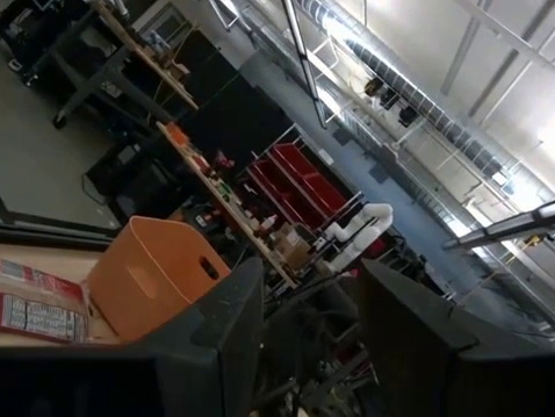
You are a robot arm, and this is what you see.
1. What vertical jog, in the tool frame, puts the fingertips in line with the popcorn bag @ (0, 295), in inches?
6.6 inches down
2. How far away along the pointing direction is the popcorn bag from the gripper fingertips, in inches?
about 9.7 inches
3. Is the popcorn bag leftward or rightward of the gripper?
left
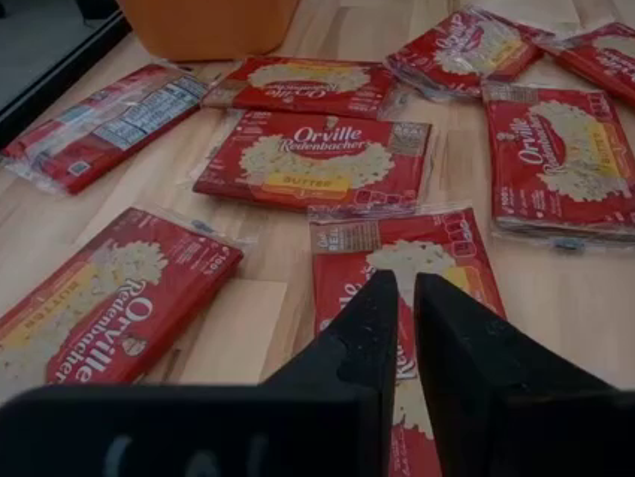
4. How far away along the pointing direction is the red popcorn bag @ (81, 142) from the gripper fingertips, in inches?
about 11.6 inches
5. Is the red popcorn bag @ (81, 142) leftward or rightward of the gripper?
left
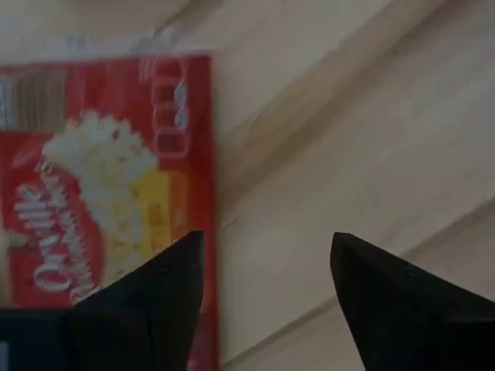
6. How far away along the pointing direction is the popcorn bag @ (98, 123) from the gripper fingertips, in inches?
about 1.9 inches
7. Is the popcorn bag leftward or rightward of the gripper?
left
